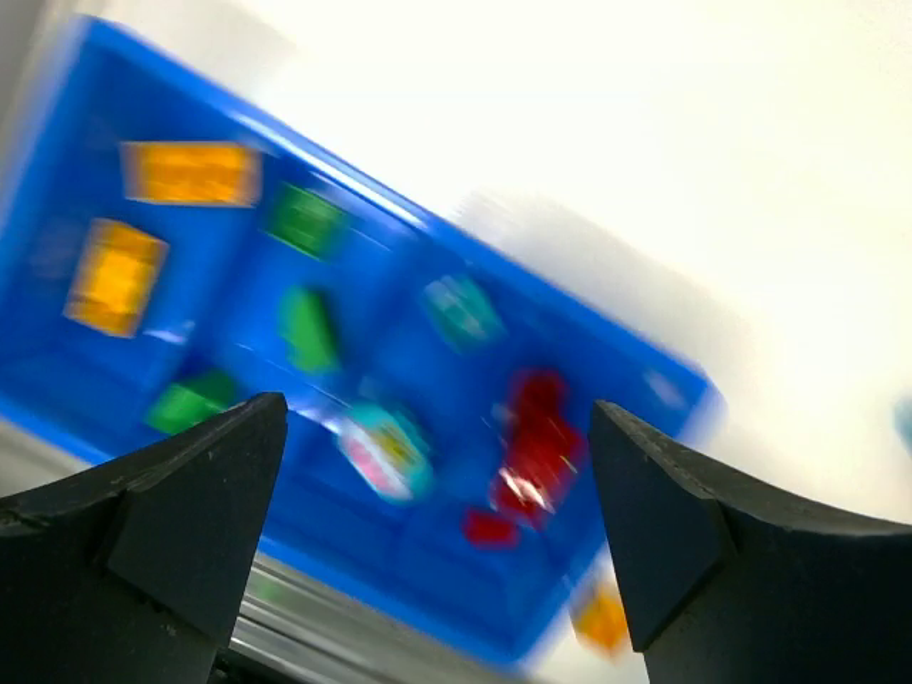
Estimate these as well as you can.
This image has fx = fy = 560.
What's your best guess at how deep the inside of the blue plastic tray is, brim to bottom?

Approx. 80 mm

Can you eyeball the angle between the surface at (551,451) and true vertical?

Approx. 77°

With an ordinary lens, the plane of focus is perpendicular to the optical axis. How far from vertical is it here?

Approx. 78°

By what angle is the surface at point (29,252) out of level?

Approx. 90°

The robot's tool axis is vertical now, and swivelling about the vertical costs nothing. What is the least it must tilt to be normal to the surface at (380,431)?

Approx. 7°

